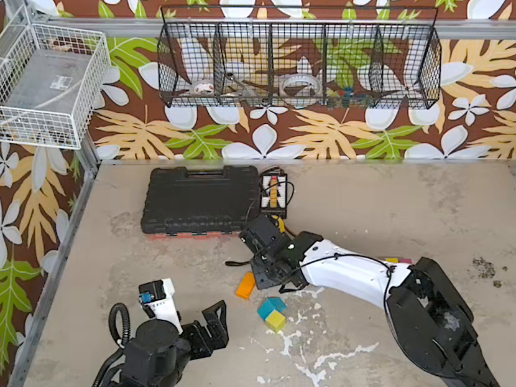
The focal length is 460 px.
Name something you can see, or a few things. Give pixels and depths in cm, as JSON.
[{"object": "black wire basket", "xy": [218, 57], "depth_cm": 98.0}, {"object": "black and red tool case", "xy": [178, 201], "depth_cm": 109.7}]
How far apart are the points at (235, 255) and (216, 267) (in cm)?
5.3
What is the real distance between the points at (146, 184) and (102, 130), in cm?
21.4
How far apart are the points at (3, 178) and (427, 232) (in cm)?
92.2
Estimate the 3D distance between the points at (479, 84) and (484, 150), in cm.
23.2
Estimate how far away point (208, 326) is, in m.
0.725
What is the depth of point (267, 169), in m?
1.207
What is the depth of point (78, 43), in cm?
94.6
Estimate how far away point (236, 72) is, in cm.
101.0
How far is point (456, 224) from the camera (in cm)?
110.9
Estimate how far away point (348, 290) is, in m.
0.677
